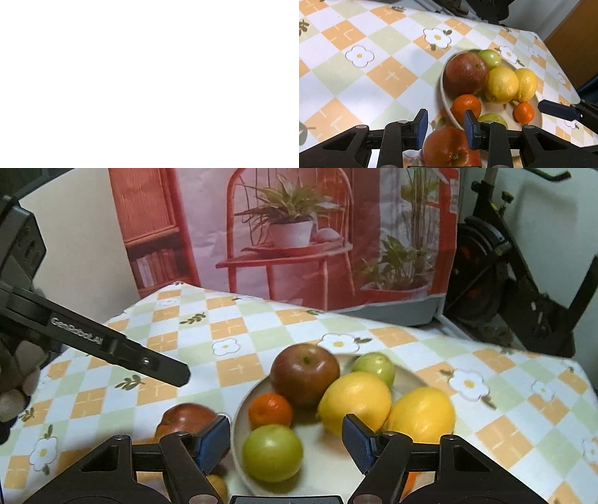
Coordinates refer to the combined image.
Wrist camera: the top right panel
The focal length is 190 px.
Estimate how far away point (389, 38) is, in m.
0.307
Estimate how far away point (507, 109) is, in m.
0.308
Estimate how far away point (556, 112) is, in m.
0.211
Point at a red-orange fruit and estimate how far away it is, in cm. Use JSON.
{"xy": [452, 147], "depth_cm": 16.9}
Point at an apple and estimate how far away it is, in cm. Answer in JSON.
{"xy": [465, 76], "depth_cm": 24.5}
